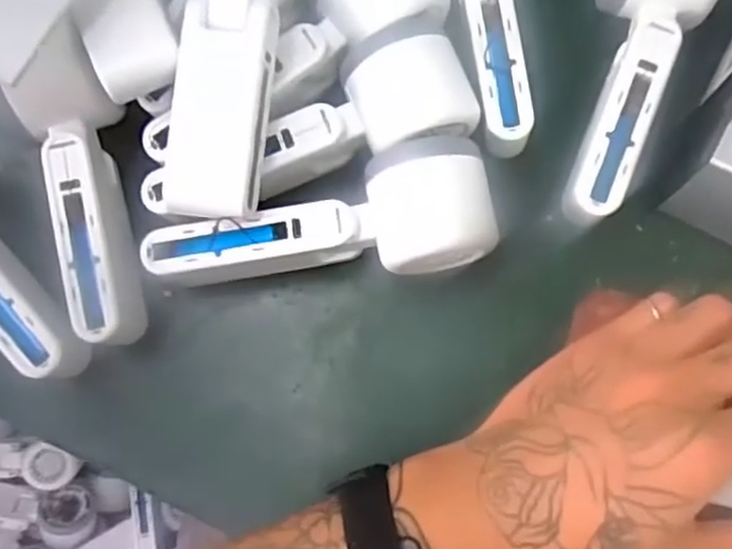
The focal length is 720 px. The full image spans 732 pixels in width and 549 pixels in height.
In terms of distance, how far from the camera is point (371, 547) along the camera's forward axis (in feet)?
0.901

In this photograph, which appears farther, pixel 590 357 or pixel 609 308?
pixel 609 308

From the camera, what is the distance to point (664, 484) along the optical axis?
0.248 m

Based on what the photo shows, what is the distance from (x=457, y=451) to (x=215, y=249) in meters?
0.145

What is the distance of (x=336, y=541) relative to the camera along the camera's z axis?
28.2 centimetres

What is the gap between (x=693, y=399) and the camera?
0.258 m

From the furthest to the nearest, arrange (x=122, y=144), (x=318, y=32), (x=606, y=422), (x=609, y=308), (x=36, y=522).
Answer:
1. (x=36, y=522)
2. (x=122, y=144)
3. (x=318, y=32)
4. (x=609, y=308)
5. (x=606, y=422)

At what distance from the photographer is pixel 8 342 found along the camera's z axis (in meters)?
0.338

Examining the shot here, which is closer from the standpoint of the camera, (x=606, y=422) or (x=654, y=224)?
(x=606, y=422)

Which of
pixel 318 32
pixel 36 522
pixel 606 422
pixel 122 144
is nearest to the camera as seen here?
pixel 606 422

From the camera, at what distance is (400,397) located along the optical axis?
375mm

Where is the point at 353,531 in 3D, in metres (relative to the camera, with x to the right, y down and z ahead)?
(-0.004, 0.101, 0.282)

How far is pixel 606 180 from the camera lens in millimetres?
334

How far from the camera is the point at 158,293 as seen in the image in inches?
14.77

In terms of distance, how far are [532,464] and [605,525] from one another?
0.034 meters

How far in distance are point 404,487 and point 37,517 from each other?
0.616 m

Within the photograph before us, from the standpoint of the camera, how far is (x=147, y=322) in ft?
1.202

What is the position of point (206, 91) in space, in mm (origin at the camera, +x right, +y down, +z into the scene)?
(-71, -83, 329)

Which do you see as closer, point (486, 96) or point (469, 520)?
point (469, 520)

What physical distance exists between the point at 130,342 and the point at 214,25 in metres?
0.155

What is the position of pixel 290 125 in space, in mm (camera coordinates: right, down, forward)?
(-35, -71, 347)

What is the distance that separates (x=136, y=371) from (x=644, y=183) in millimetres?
270

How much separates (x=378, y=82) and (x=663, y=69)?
5.39 inches
